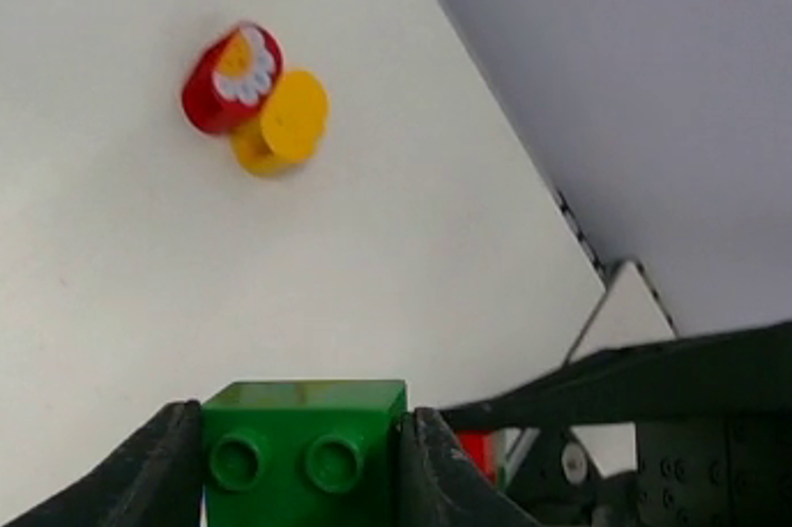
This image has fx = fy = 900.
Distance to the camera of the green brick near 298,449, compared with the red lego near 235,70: closer.
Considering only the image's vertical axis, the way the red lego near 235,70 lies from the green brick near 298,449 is up.
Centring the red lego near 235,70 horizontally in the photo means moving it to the right.
